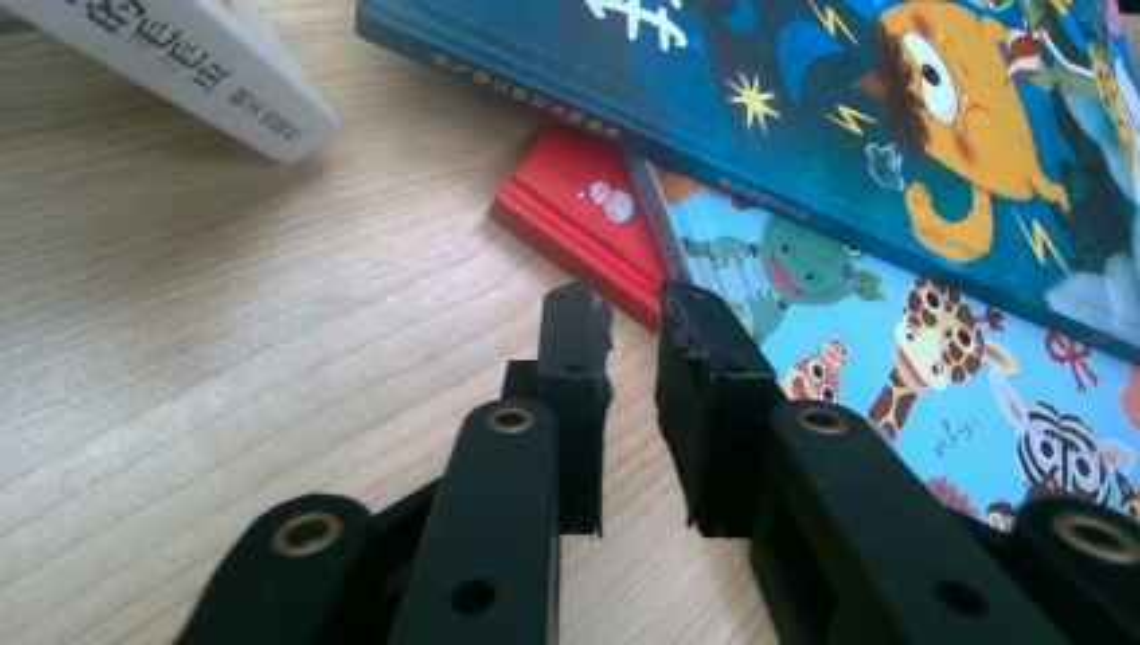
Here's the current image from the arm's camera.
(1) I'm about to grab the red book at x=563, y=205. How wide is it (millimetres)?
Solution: roughly 30 mm
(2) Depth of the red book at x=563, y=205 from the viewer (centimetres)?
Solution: roughly 15.0 cm
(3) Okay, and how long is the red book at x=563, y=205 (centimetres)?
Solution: roughly 4.4 cm
